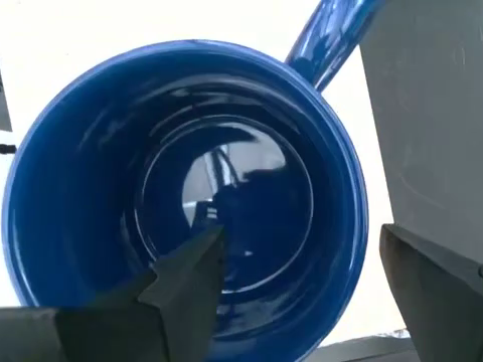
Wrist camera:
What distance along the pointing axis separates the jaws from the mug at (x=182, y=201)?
0.042 m.

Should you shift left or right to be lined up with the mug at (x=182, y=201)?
Left.

